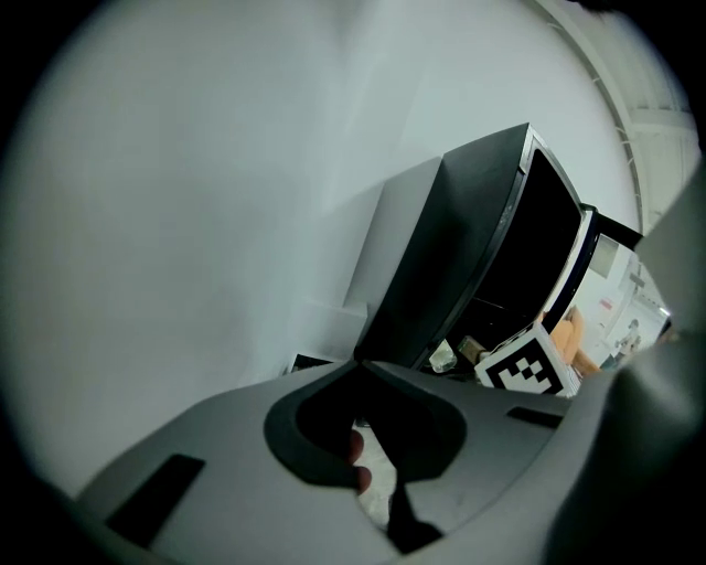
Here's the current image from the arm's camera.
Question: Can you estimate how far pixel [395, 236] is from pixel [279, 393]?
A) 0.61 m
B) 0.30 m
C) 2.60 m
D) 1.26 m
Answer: A

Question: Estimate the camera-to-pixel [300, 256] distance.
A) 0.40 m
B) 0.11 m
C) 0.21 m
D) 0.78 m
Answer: A

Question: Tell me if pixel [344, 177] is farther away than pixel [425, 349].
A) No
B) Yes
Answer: B

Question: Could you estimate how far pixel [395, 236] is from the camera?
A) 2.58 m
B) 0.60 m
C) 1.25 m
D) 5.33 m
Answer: B

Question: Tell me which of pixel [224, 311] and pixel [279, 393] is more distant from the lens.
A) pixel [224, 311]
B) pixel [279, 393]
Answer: A

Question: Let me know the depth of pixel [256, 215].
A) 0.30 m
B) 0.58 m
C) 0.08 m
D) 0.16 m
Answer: D

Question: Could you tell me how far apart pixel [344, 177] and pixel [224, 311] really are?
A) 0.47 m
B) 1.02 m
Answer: A

